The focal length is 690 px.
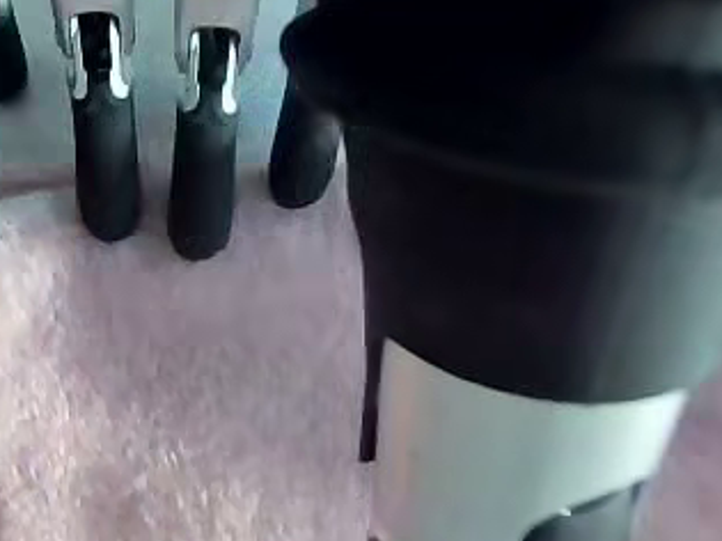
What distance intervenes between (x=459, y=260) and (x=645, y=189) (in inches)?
0.59

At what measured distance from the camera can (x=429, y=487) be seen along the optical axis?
0.258 ft

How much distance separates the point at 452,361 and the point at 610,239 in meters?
0.02

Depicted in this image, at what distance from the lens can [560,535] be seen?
0.07 metres

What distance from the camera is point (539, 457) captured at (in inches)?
2.75

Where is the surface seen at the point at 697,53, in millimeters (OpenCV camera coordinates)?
(26, -17, 57)

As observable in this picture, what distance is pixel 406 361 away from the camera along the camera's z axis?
2.95 inches

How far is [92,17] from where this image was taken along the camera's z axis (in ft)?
0.39

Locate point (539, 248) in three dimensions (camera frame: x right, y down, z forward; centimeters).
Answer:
(1.4, -0.2, 5.8)

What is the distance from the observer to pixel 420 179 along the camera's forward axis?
0.190ft

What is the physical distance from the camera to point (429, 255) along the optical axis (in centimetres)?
6.4

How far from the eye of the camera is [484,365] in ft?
0.22

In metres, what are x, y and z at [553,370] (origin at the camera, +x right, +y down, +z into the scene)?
(0.016, 0.008, 0.063)

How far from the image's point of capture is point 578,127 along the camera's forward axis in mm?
54
